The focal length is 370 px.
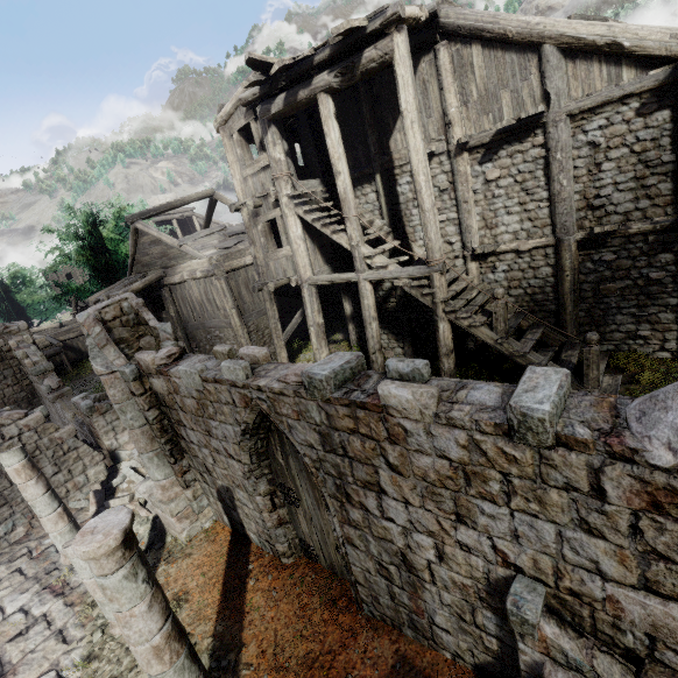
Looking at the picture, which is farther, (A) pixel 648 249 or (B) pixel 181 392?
(A) pixel 648 249

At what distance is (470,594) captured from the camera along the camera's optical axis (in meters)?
4.32

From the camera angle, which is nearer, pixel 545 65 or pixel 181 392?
pixel 181 392

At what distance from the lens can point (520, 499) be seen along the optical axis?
11.3 ft

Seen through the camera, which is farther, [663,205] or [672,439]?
[663,205]

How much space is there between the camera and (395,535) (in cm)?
478

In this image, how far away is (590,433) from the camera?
2.87m

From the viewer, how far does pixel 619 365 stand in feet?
31.3

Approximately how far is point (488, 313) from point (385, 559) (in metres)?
6.79

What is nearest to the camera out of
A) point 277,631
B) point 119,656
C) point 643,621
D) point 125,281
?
point 643,621

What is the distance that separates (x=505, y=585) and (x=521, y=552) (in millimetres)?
599

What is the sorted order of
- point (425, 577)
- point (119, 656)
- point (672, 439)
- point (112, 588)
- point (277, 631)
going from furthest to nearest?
point (119, 656) > point (277, 631) > point (425, 577) > point (112, 588) > point (672, 439)

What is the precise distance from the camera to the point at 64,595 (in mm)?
8533

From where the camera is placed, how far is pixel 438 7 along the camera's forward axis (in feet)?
29.9

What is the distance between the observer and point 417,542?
4.56 meters

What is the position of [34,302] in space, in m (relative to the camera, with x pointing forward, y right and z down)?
(42.36, -34.15, -4.02)

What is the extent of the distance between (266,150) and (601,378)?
11.3 m

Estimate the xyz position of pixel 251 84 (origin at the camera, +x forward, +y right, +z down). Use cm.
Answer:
(992, -228, -657)

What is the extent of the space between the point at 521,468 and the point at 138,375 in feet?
24.6

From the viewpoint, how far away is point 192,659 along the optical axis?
182 inches

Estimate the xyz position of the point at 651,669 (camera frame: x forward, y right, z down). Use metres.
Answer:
(3.11, 2.72, 2.88)

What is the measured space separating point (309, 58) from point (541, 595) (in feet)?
37.4

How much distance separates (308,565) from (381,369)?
6240 millimetres
